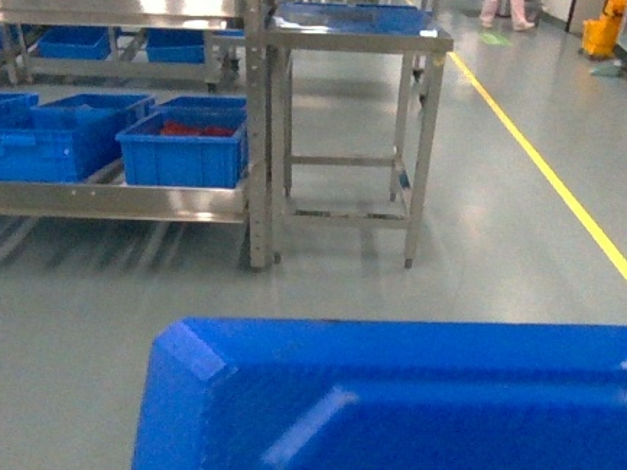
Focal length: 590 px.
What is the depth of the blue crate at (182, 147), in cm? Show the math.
Real span: about 35.1 cm
Edges: (121, 144), (242, 150)
Span in the image = sqrt((242 - 121)^2 + (150 - 144)^2) = 121 px
Depth = focal length * real span / span in the image = 590 * 35.1 / 121 = 171.1 cm
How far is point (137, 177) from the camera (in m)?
1.745
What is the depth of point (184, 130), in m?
2.071
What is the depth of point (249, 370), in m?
0.077
